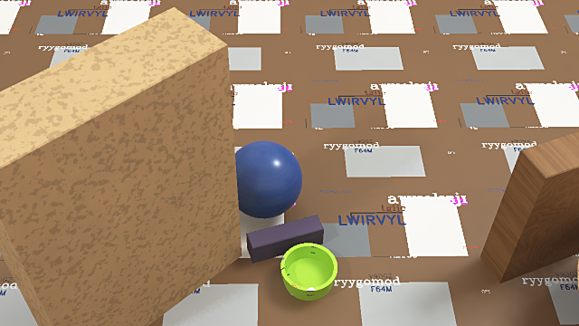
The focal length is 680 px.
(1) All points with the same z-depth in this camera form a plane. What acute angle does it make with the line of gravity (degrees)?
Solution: 47°
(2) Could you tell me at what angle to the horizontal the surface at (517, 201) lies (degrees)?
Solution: 90°
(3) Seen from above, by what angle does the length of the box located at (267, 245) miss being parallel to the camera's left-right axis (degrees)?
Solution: 19°
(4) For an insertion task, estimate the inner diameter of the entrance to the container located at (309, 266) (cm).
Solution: 4 cm
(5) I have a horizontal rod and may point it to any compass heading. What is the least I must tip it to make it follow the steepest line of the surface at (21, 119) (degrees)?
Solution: 0°
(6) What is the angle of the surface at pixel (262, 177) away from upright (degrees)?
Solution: 51°
